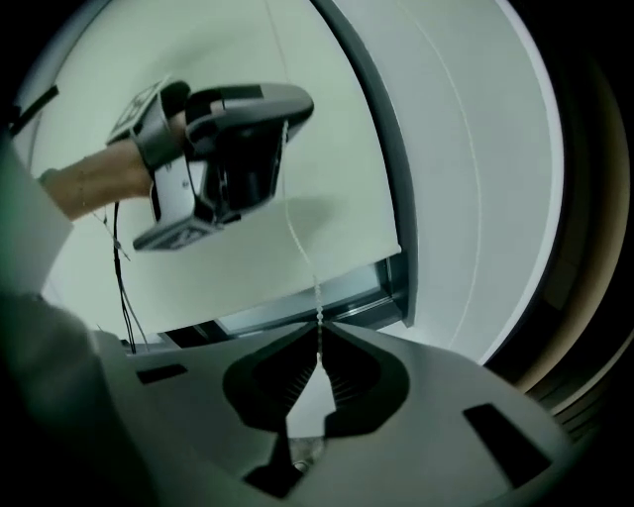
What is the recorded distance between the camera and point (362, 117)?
0.773 ft
